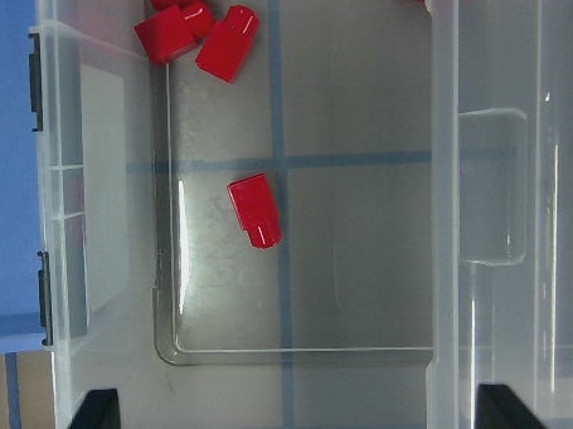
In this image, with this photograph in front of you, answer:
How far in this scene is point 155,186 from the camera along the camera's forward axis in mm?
484

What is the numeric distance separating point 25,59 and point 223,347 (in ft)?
0.96

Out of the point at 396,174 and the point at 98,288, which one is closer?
the point at 98,288

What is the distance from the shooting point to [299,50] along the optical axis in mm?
473

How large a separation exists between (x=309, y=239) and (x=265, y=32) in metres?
0.17

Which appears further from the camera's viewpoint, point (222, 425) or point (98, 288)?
point (222, 425)

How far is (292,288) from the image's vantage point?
0.50 meters

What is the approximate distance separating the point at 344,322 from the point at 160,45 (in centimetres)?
27.1

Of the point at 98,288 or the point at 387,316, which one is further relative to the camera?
the point at 387,316

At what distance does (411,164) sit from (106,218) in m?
0.25

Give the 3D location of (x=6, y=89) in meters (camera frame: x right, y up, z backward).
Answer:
(-0.231, 0.103, -0.466)

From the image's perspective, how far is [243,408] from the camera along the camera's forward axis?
1.657 feet

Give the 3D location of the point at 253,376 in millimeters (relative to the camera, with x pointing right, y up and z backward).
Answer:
(-28, -138, -503)

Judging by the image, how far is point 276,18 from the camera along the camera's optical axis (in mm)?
468

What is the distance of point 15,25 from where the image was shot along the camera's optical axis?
0.46 metres

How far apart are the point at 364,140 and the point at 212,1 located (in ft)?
0.55

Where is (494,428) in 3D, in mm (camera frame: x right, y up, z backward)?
(47, -49, -139)

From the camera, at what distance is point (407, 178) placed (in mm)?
491

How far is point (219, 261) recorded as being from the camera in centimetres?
49.3

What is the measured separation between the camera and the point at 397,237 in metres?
0.50

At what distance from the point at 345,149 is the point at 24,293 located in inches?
11.72
